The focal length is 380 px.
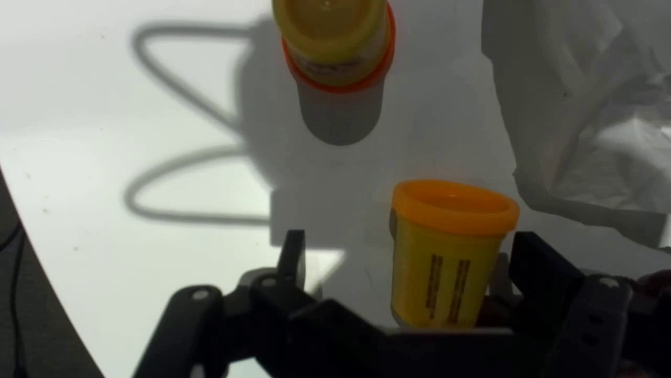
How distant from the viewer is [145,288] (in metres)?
0.208

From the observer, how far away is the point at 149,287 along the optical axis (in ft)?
0.683

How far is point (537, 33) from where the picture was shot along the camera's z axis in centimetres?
17.3

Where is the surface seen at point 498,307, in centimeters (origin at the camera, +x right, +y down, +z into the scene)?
(7.4, 5.3, 17.8)

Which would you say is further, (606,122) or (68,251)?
(68,251)

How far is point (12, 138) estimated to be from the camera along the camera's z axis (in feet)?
0.655

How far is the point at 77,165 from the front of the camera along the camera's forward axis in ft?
0.655

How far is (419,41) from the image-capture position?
0.177m

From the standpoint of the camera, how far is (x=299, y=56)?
5.57 inches

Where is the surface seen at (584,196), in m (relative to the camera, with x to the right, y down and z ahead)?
(0.110, 0.002, 0.172)

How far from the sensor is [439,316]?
0.158 meters

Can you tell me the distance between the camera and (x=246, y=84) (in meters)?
0.187

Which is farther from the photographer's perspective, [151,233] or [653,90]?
[151,233]

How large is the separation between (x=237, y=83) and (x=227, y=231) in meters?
0.075

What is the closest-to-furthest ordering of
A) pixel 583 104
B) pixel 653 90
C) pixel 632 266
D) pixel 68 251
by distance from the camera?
pixel 653 90 < pixel 583 104 < pixel 632 266 < pixel 68 251

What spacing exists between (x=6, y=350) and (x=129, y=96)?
4.283 ft

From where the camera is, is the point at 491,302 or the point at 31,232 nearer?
the point at 491,302

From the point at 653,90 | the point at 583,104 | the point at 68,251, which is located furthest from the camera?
the point at 68,251

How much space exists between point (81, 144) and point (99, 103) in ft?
0.077

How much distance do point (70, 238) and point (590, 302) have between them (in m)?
0.234

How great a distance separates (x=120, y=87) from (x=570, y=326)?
209 mm

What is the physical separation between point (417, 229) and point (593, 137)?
3.21 inches

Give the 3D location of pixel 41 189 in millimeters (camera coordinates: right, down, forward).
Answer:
(-156, -1, 203)
